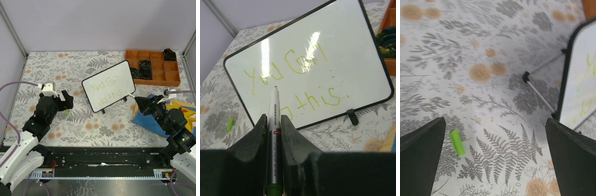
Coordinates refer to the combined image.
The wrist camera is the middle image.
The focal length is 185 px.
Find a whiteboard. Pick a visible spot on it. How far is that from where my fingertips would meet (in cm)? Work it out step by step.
Where the fingertips would meet: pixel (275, 118), depth ≈ 14.9 cm
Whiteboard: pixel (350, 46), depth ≈ 33.5 cm
Ahead = object depth − fingertip depth = 33.5 − 14.9 = 18.6 cm
Right of the fingertips ≈ 13.5 cm
Down from the fingertips ≈ -10.7 cm
Total distance = √(ahead² + right² + down²) = √(18.6² + 13.5² + (-10.7)²) = 25.4 cm
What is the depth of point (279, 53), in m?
0.371
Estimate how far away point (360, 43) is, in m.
0.330
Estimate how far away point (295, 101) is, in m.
0.390
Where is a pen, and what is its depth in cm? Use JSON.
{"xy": [275, 101], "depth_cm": 17.2}
